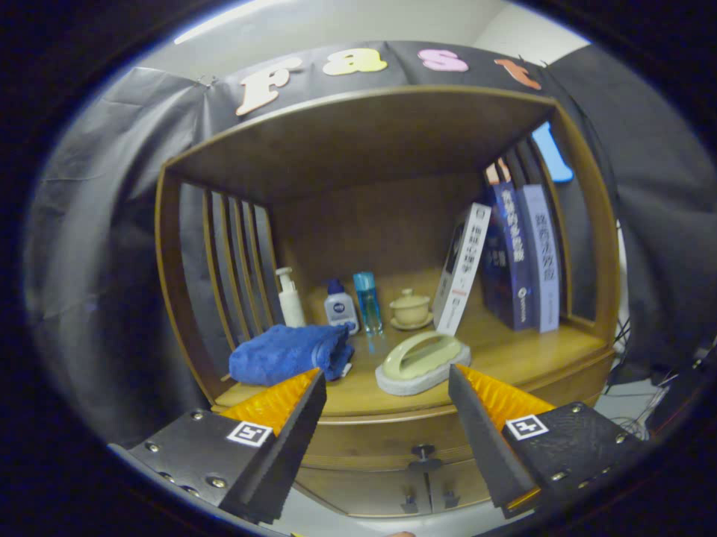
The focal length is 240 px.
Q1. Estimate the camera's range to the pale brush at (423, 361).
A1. 256 mm

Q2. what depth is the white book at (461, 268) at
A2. 363 mm

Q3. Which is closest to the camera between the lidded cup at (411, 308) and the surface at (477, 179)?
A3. the lidded cup at (411, 308)

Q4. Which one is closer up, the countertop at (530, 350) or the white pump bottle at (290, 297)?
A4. the countertop

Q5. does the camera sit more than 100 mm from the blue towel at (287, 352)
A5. yes

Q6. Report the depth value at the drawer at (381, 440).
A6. 192 mm

